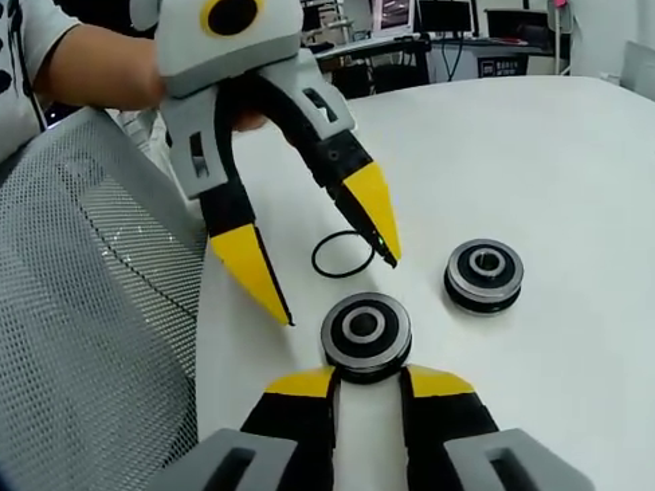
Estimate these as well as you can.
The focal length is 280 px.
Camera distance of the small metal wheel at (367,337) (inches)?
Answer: Roughly 4.6 inches from the viewpoint.
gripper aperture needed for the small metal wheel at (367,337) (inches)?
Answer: About 1.5 inches.
